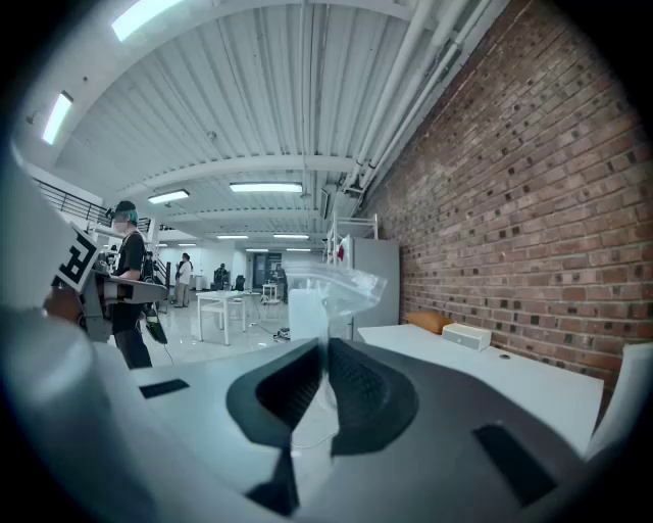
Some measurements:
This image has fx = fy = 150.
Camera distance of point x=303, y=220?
425.7 centimeters.

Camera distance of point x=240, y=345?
203.2 centimeters.

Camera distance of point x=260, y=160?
193.6 centimeters.

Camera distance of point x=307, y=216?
393.7 centimeters.

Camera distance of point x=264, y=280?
450.2 centimeters.

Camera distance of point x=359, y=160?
165.6 centimeters.

